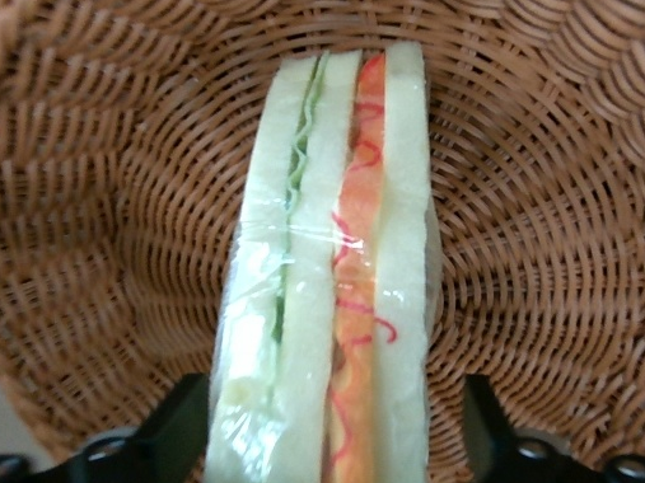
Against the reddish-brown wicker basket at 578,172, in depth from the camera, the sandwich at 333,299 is closer.
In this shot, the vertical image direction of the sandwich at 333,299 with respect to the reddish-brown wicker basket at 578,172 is down.
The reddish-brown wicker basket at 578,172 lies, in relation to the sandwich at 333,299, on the right side of it in the image.
